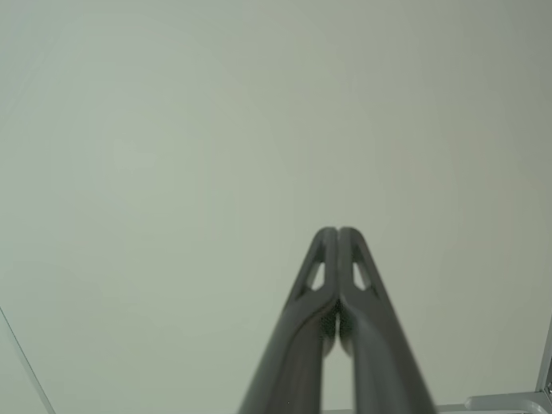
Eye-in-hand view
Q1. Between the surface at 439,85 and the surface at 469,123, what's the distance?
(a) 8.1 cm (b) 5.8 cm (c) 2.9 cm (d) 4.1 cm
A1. (a)

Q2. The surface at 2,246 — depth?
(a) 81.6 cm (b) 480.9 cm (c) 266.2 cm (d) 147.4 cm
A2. (a)

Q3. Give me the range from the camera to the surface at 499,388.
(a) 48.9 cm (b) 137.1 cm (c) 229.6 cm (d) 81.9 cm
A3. (d)

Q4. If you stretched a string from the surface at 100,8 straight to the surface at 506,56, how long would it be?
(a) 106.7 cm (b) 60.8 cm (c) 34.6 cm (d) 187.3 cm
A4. (b)

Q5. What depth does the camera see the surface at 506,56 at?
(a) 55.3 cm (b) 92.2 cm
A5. (a)

